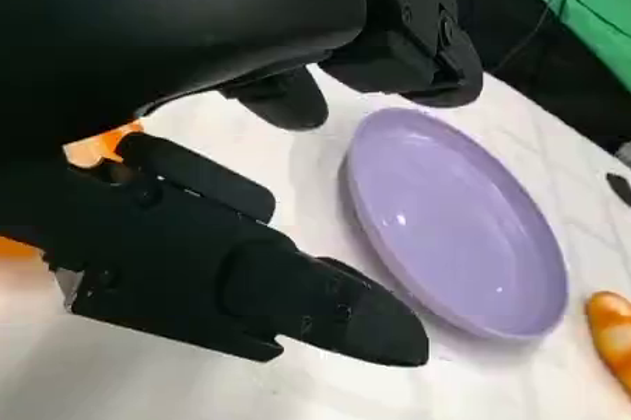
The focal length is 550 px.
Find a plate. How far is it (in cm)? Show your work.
Pixel: (452, 224)
Edges: (363, 118), (544, 334)
Size in pixels = sqrt((544 - 363)^2 + (334 - 118)^2) = 282 px
Real size ≈ 19.3 cm
Depth = focal length * real size / size in pixels = 550 * 19.3 / 282 = 37.6 cm
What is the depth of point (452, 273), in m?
0.378
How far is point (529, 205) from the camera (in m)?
0.461
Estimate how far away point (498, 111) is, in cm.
62.5
